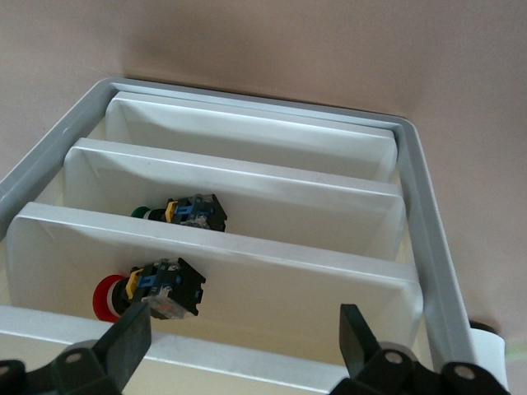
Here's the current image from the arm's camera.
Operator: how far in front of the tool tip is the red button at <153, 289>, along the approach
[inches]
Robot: 2.0 in
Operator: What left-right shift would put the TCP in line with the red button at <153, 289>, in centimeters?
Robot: Left by 6.6 cm
